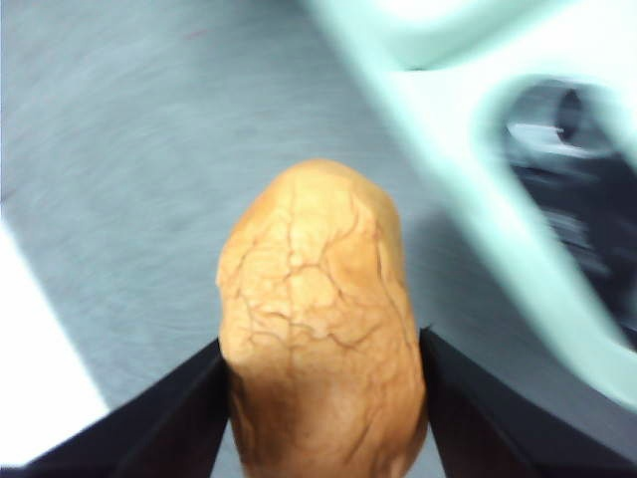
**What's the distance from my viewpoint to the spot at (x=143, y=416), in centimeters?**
~8.0 cm

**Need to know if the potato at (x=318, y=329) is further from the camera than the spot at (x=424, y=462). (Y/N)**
N

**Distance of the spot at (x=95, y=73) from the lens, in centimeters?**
~26.7 cm

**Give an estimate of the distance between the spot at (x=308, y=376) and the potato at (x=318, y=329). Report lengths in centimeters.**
~1.1 cm

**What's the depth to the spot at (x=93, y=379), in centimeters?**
~24.7 cm

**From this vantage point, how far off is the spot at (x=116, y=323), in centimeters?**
~24.9 cm

